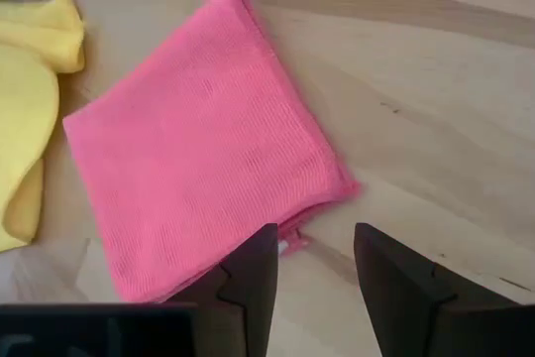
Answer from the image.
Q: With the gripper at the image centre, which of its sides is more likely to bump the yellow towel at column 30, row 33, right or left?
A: Left
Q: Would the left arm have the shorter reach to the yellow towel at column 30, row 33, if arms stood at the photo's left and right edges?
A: Yes
